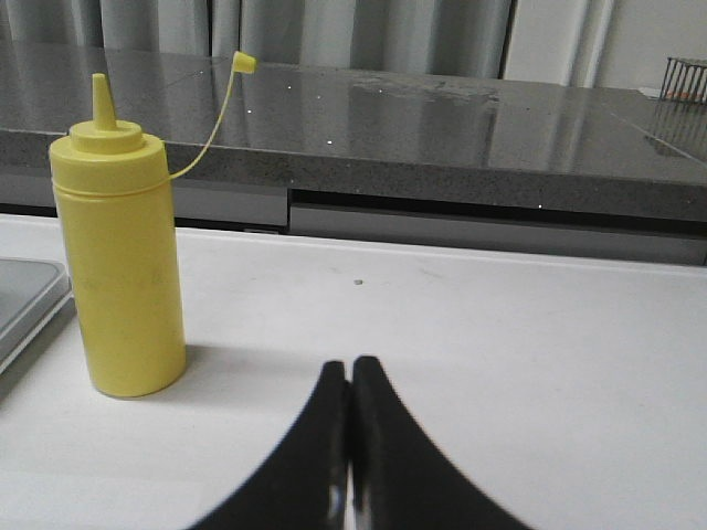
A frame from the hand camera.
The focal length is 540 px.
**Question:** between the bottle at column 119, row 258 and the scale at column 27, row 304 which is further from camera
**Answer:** The scale.

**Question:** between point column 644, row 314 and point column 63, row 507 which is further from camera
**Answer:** Point column 644, row 314.

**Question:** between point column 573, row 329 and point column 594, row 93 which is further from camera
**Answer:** Point column 594, row 93.

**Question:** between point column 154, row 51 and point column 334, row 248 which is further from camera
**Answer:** Point column 154, row 51.

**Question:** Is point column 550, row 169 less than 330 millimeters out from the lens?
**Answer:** Nope

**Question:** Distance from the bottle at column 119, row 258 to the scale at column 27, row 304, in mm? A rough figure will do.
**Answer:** I get 127 millimeters.

